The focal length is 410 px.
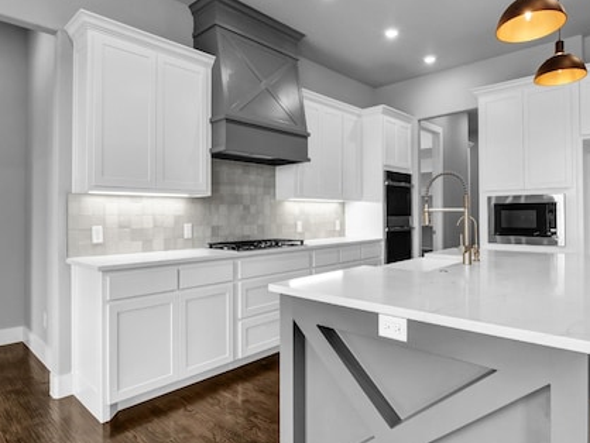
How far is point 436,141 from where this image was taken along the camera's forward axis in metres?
5.39

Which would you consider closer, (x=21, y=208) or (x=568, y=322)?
(x=568, y=322)

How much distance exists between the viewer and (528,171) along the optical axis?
397 cm

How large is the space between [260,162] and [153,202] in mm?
1216

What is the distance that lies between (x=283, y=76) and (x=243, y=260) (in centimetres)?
186

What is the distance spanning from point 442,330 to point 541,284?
2.56ft

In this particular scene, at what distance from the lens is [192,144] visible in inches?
129

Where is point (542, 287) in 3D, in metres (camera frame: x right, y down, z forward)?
(1.05, 0.27, 1.69)

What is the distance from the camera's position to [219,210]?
3849 mm

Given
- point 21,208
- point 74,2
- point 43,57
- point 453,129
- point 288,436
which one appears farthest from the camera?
point 453,129

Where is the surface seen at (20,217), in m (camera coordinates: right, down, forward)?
(-2.70, -0.05, 4.22)

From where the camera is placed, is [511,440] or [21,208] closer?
[511,440]

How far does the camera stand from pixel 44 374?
338 centimetres

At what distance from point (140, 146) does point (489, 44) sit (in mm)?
3720

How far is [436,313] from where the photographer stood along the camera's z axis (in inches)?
48.9

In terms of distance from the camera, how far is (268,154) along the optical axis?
12.2ft

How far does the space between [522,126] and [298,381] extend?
11.8ft

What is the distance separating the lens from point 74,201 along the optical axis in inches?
117

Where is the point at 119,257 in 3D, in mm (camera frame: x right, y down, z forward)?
(-1236, 247, 2996)

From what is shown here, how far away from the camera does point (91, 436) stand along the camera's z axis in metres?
2.44

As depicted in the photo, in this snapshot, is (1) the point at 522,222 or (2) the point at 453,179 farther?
(2) the point at 453,179

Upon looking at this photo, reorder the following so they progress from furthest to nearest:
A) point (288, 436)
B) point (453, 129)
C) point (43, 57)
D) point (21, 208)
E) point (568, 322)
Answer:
point (453, 129), point (21, 208), point (43, 57), point (288, 436), point (568, 322)

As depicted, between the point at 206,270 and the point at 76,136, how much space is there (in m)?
1.28
